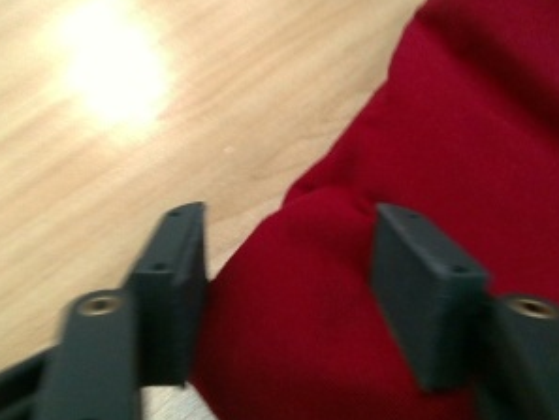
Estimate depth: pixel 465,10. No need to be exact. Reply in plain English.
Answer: From the lens, pixel 465,10 is about 7 inches away.
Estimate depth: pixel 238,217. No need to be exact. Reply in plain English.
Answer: From the lens, pixel 238,217 is about 6 inches away.
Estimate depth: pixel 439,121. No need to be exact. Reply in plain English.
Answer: From the lens, pixel 439,121 is about 6 inches away.
